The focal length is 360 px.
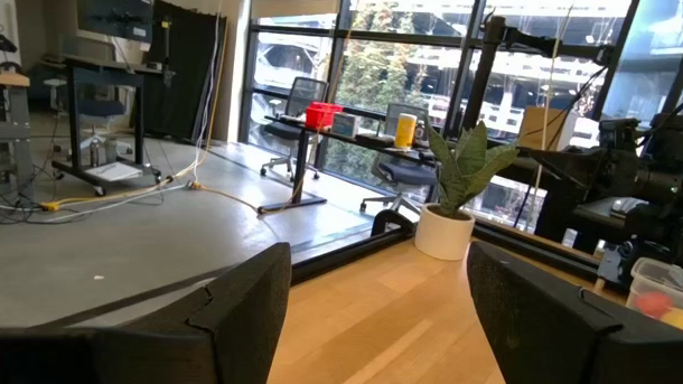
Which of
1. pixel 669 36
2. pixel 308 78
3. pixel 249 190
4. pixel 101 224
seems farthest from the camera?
pixel 308 78

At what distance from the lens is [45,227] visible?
83.91 inches

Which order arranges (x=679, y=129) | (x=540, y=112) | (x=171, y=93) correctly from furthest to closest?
(x=171, y=93)
(x=540, y=112)
(x=679, y=129)

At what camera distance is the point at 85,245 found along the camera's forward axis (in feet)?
6.63

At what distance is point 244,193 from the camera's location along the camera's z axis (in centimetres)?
322.8

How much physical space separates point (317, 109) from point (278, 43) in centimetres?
228.2

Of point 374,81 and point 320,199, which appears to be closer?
point 320,199

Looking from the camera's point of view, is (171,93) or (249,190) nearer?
(249,190)

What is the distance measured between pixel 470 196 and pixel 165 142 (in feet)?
14.51

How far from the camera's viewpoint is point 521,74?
3032mm

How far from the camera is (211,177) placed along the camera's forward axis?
138.85 inches

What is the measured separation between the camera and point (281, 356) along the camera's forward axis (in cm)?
34.1

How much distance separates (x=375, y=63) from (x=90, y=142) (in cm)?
270.9

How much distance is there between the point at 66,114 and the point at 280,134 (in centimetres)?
190.8

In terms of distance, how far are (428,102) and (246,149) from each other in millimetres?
2506

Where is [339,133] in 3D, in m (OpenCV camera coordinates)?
(-0.010, -0.381, 2.394)

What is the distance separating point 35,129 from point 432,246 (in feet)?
11.88

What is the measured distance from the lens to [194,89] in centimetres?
425.2

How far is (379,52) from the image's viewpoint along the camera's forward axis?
12.345 ft

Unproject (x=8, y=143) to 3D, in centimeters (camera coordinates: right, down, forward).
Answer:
(-201.7, -29.1, 221.1)

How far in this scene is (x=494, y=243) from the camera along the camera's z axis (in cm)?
74.6

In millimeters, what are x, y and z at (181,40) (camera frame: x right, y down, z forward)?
(-1797, -1702, 4114)

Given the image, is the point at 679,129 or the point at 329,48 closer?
the point at 679,129
